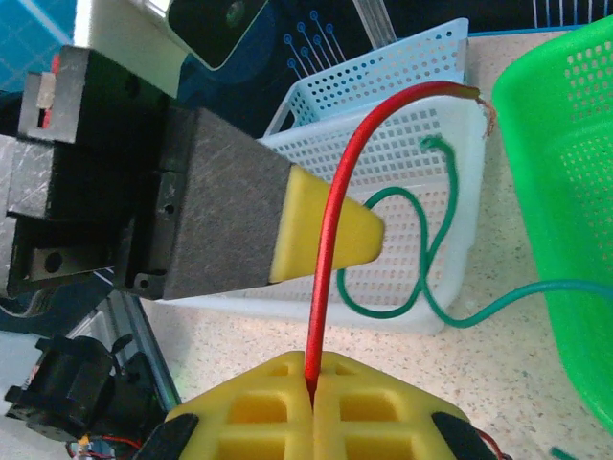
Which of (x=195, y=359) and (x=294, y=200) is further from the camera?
(x=195, y=359)

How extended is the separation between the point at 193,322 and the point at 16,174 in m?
0.459

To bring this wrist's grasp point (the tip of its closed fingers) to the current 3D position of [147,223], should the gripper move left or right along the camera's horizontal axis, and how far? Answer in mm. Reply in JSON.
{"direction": "left", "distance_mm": 54}

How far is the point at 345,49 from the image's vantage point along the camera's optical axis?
0.781 meters

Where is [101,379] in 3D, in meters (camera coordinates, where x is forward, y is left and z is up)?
(0.376, 0.210, -0.147)

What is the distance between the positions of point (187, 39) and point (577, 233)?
0.340 m

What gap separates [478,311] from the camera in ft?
1.081

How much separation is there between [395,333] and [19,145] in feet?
1.077

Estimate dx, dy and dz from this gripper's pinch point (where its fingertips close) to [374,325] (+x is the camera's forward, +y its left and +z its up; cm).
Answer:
(25.0, -6.0, -4.9)

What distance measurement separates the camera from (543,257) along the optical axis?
0.230 metres

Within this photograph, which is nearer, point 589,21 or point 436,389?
point 436,389

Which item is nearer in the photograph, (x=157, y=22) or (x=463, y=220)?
(x=157, y=22)

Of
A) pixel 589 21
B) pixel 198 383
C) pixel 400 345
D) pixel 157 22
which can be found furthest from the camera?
pixel 589 21

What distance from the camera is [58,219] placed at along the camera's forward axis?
9.3 cm

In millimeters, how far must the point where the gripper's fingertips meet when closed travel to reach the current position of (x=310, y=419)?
30

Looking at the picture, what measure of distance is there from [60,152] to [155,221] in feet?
0.115

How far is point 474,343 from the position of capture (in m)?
0.314

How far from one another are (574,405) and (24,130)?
33.4 cm

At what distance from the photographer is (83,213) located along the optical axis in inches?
3.97

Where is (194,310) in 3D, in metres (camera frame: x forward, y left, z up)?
(0.537, 0.162, -0.109)

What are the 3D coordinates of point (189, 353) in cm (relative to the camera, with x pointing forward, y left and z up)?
(48.6, 15.4, -15.5)

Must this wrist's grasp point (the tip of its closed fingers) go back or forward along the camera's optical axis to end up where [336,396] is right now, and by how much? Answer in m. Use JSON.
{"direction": "back", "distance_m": 0.023}

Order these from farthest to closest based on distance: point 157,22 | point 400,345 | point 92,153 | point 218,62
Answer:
point 400,345, point 218,62, point 157,22, point 92,153

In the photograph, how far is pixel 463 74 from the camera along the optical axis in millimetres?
425

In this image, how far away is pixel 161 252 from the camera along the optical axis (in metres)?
0.120

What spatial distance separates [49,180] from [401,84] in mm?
602

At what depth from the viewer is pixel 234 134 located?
108 millimetres
